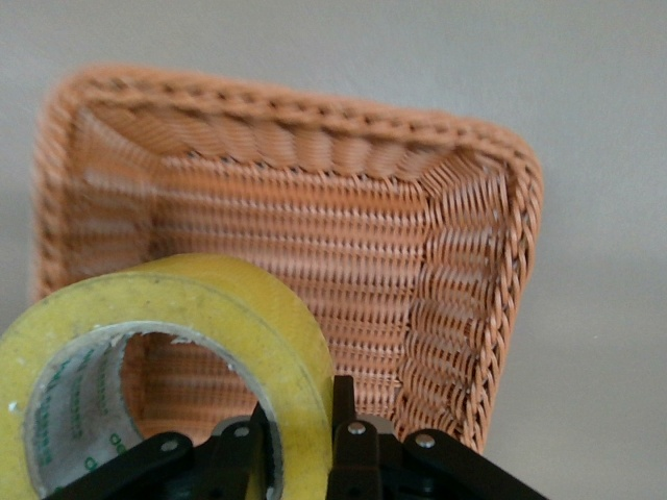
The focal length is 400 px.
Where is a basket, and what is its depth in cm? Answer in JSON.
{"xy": [459, 271], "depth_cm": 23.1}
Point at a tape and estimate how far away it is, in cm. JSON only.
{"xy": [210, 323], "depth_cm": 11.0}
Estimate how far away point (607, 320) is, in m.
0.286
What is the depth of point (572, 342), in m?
0.287
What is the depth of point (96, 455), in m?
0.142
